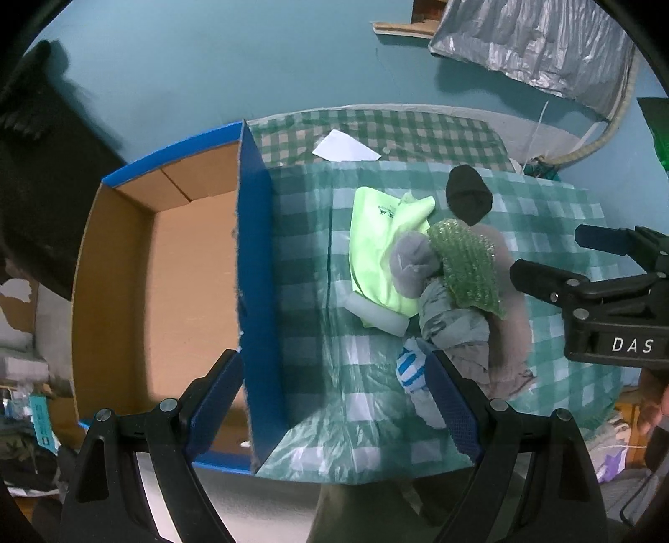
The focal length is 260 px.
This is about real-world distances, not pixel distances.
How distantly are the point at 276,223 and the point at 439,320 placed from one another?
214 millimetres

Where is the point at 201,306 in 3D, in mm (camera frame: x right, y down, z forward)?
(-157, 30, 277)

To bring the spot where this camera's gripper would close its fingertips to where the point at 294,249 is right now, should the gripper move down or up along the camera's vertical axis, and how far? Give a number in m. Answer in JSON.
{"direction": "up", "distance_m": 0.070}

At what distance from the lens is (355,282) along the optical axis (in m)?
0.270

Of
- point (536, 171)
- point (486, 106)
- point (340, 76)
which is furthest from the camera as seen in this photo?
point (536, 171)

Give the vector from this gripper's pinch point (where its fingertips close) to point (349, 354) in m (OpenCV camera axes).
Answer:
(0.017, 0.041, 0.125)

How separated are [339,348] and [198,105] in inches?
34.18

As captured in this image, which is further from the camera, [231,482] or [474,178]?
[231,482]

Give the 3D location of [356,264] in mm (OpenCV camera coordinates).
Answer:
(26, -18, 279)

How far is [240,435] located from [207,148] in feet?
0.999

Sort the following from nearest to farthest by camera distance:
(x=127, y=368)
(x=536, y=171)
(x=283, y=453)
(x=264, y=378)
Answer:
(x=264, y=378)
(x=283, y=453)
(x=127, y=368)
(x=536, y=171)

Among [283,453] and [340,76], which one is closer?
[283,453]

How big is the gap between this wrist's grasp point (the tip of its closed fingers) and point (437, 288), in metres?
0.122

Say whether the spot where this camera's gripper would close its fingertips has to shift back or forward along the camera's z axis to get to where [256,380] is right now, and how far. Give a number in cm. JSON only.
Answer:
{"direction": "forward", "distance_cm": 3.8}

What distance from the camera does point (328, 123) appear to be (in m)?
0.729

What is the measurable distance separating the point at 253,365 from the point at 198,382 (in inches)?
3.52

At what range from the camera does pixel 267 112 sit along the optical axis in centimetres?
71.6

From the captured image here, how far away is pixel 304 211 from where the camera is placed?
303 millimetres

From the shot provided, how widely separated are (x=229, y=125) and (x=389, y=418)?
34.3 cm

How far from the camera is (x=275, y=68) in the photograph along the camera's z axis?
0.544 m

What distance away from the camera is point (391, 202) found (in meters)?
0.296

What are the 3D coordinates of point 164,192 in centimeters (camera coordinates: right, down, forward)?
(-23.6, -12.4, 28.8)

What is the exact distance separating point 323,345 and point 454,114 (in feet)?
3.084

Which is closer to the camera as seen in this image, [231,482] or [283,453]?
[283,453]

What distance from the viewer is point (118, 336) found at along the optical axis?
9.86 inches

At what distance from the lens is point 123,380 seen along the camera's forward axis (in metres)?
0.242

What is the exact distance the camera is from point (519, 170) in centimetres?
80.6
